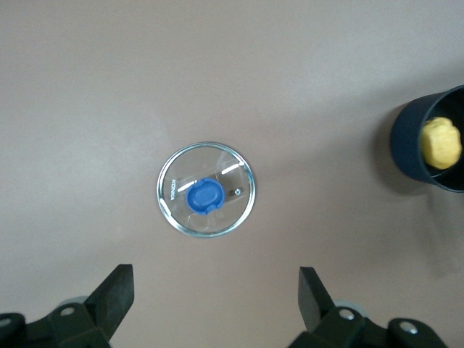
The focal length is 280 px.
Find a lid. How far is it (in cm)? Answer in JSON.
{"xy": [207, 191], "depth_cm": 45.0}
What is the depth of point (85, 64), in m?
0.462
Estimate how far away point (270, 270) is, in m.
0.527
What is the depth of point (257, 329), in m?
0.539
